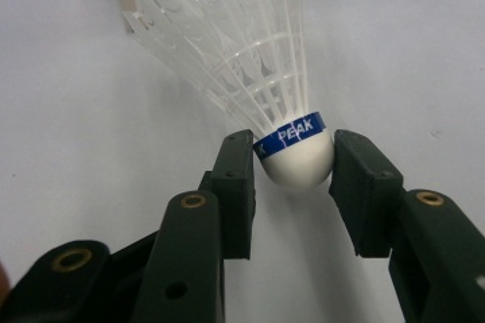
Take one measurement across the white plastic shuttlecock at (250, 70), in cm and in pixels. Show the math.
Actual size: about 4.0 cm
Endpoints: (217, 103), (301, 21)
Apparent size = sqrt((301 - 217)^2 + (103 - 21)^2) = 117 px
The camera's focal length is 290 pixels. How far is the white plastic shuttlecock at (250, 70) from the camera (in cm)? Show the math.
Distance = focal length * actual size / apparent size = 290 * 4.0 / 117 = 9.9 cm
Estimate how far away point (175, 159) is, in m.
0.127
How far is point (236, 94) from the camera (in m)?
0.099
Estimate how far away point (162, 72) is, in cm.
14.3
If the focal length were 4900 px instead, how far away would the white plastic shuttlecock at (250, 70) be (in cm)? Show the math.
Distance = focal length * actual size / apparent size = 4900 * 4.0 / 117 = 167.5 cm
